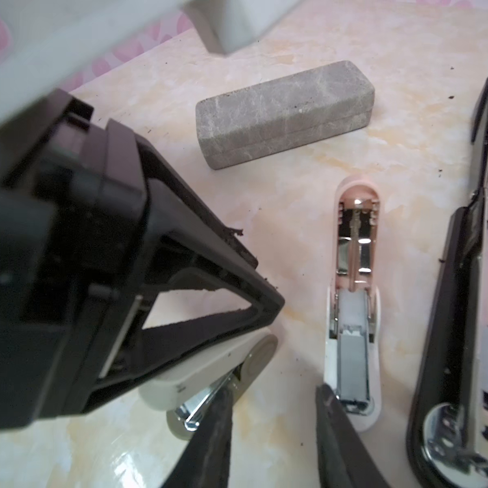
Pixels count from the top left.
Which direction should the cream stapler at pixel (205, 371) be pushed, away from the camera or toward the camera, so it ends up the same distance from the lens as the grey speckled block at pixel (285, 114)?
away from the camera
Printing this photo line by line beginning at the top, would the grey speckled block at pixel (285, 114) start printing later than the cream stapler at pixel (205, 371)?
no
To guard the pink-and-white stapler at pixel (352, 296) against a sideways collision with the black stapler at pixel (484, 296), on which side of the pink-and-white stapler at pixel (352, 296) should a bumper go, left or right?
right
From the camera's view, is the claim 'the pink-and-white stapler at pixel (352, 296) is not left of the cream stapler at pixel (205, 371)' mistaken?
no
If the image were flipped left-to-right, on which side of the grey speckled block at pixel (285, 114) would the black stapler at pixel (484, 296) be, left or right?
left
